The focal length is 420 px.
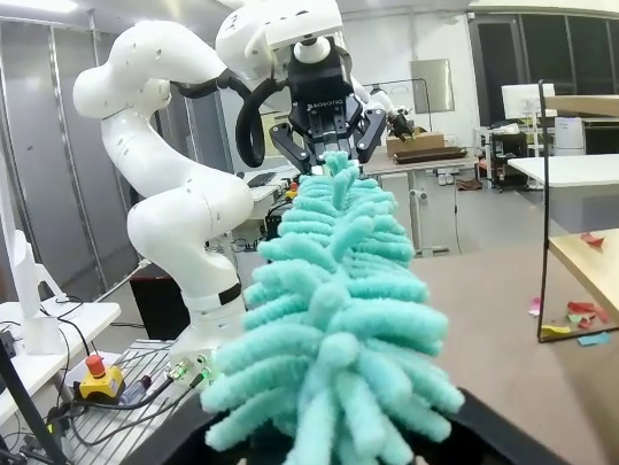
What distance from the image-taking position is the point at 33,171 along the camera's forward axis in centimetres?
304.4

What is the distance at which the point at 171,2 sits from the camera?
3.634 meters

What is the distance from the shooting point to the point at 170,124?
4.772 metres

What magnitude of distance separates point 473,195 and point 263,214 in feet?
11.488

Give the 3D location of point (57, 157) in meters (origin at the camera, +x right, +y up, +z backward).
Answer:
(-2.350, 0.697, -3.335)

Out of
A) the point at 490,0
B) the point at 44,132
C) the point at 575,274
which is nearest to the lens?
the point at 575,274

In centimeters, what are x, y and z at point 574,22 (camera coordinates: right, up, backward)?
(410.7, 329.4, -491.4)

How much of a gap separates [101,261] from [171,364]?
3588 mm

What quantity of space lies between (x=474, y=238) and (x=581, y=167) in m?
1.971

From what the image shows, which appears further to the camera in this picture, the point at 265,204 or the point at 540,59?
the point at 540,59

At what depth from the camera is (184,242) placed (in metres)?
0.667

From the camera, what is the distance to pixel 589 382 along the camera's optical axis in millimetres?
415

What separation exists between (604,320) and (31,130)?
3.966 metres

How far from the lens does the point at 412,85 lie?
569.3 cm

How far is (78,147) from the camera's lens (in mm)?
3585

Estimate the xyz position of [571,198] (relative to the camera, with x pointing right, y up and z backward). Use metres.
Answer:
(0.997, 0.133, -1.358)

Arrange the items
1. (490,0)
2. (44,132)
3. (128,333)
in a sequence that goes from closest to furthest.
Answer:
(128,333), (44,132), (490,0)

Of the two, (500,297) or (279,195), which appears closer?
(500,297)

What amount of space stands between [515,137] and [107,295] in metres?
5.302

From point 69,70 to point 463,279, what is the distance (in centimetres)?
411.4

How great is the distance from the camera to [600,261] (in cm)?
38.2

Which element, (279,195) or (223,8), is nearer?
(279,195)

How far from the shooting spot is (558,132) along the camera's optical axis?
4.620 metres
